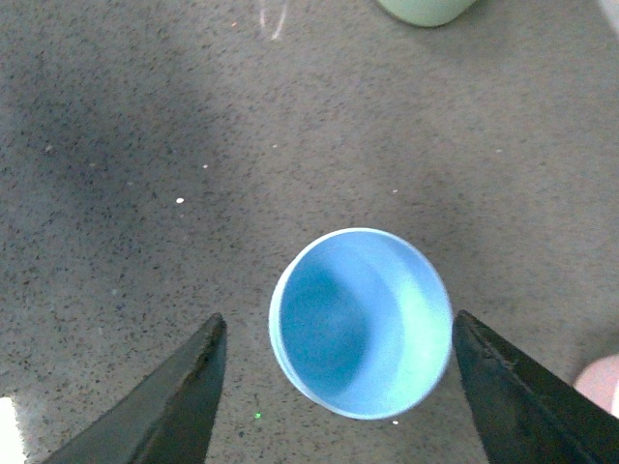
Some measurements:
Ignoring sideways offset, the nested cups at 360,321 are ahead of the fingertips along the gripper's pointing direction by 10 centimetres.
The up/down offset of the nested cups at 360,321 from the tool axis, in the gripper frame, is 9 centimetres down.
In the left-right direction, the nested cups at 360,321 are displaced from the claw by 2 centimetres to the right.
